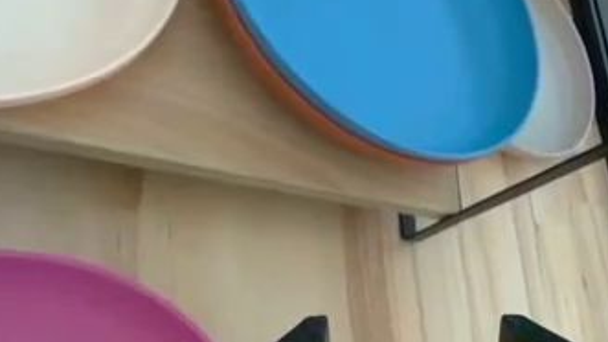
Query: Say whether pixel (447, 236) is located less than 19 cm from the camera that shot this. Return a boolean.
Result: false
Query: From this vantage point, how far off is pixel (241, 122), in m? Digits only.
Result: 0.28
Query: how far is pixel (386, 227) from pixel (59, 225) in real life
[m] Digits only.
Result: 0.18
